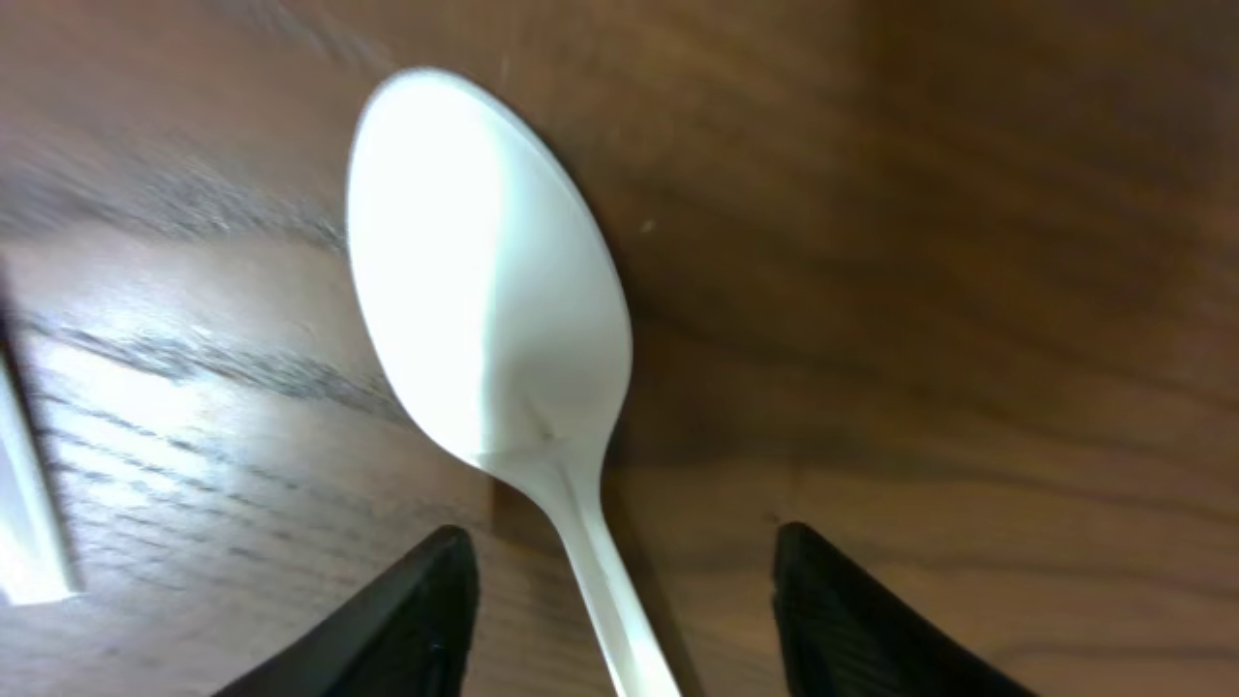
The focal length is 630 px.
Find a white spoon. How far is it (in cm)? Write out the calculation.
Pixel: (484, 270)
Edge pixels: (418, 423), (629, 353)
Apparent span = √((629 − 418)² + (423 − 353)²) = 222 px
Actual span ≈ 3.5 cm
Distance from the camera = focal length × actual span ÷ apparent span = 630 × 3.5 ÷ 222 = 9.9 cm
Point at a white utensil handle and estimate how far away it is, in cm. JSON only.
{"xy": [634, 649], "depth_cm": 11.6}
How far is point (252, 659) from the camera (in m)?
0.11
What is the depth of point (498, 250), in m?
0.09
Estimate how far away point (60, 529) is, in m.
0.10
